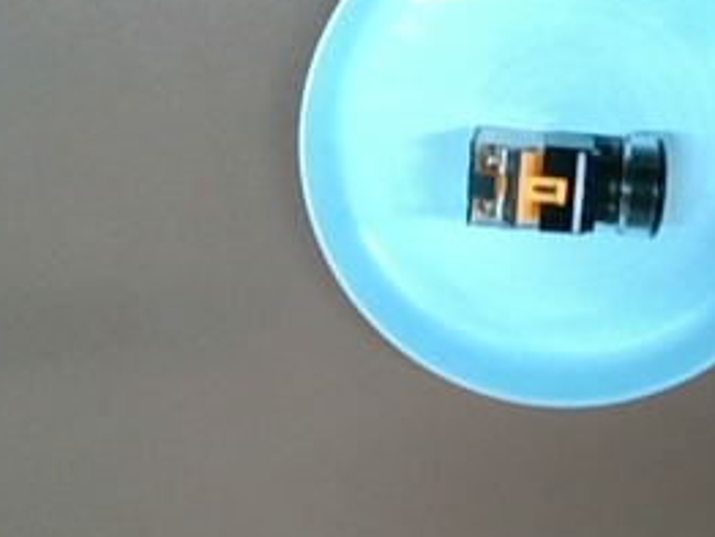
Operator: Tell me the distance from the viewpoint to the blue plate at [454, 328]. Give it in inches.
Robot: ~15.6 inches.
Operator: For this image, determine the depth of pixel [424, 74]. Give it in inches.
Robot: ~14.7 inches.
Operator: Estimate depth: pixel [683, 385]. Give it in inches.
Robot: ~15.5 inches.
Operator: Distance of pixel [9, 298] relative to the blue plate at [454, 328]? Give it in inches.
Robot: ~6.7 inches.
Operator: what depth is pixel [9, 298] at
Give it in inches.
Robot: ~17.0 inches.
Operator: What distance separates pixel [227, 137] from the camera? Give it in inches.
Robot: ~15.7 inches.
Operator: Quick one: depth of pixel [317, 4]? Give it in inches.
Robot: ~14.8 inches.
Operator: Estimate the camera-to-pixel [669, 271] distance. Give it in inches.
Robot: ~14.8 inches.
